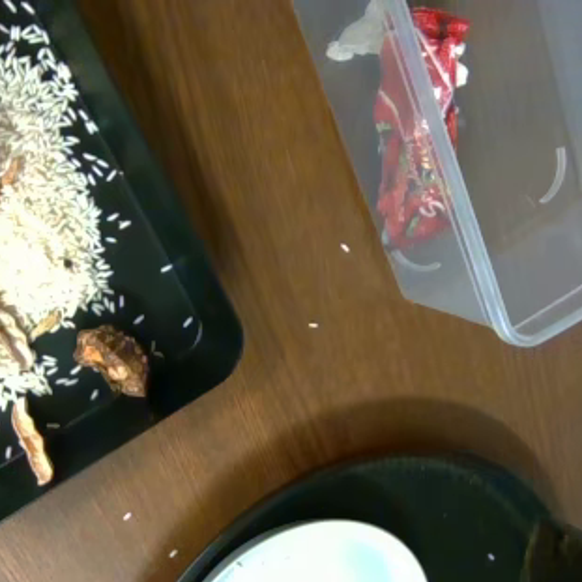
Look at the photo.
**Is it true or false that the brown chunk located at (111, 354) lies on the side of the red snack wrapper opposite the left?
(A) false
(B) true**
A

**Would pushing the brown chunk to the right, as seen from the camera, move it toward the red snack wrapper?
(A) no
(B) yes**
B

